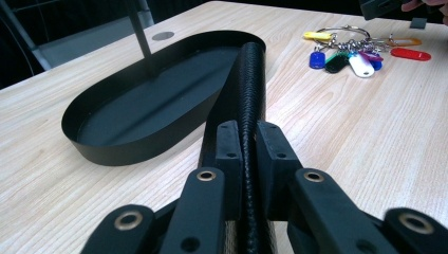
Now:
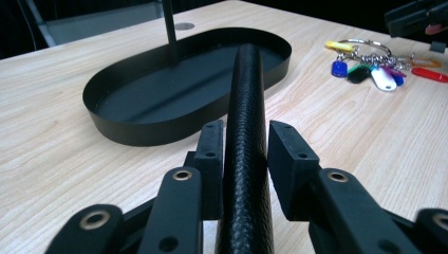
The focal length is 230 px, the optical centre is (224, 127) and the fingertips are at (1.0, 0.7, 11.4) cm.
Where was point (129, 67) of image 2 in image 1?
[108, 86]
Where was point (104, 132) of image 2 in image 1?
[86, 156]
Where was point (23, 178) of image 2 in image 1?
[11, 211]
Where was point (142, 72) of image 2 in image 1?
[122, 89]
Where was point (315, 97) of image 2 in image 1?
[292, 93]
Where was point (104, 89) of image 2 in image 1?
[85, 112]
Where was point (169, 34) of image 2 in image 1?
[143, 48]
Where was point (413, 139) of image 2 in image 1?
[390, 124]
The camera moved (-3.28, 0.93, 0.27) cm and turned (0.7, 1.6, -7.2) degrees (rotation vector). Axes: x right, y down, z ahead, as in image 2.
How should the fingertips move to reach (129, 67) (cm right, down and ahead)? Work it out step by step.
In image 1: (108, 86)
Lens distortion: small
Corrected for the turn = (108, 86) rotated by (-0.7, -1.6, 7.2) degrees = (106, 74)
Disparity in x = 106 - 129 = -23 px
Pixels from centre = 106 - 224 = -118 px
Depth = (focal length × move right - pixels from centre × move ahead) / disparity = (230 × (-3.28) - (-118) × 0.27) / (-23) = (-754.4 - (-31.86)) / (-23) = -722.54 / (-23) = 31.4 cm
Right of the camera = (x - centre x) × depth / focal length = (129 - 224) × 31.4 / 230 = -13.0 cm
Down from the camera = (y - centre y) × depth / focal length = (67 - 127) × 31.4 / 230 = -8.2 cm
From the fingertips = (right, down, depth) - fingertips = (-13.0, -8.2, 31.4) - (1.0, 0.7, 11.4) = (-14.0, -8.9, 20.0) cm
Would closing now pinch that exact spot? no
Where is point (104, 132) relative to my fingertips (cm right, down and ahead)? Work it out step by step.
In image 1: (86, 156)
Lens distortion: small
Corrected for the turn = (86, 156) rotated by (-0.7, -1.6, 7.2) degrees = (74, 141)
Disparity in x = 74 - 104 = -30 px
Pixels from centre = 74 - 224 = -150 px
Depth = (focal length × move right - pixels from centre × move ahead) / disparity = (230 × (-3.28) - (-150) × 0.27) / (-30) = (-754.4 - (-40.5)) / (-30) = -713.9 / (-30) = 23.8 cm
Right of the camera = (x - centre x) × depth / focal length = (104 - 224) × 23.8 / 230 = -12.4 cm
Down from the camera = (y - centre y) × depth / focal length = (132 - 127) × 23.8 / 230 = 0.5 cm
From the fingertips = (right, down, depth) - fingertips = (-12.4, 0.5, 23.8) - (1.0, 0.7, 11.4) = (-13.4, -0.2, 12.4) cm
Would closing now pinch that exact spot? no
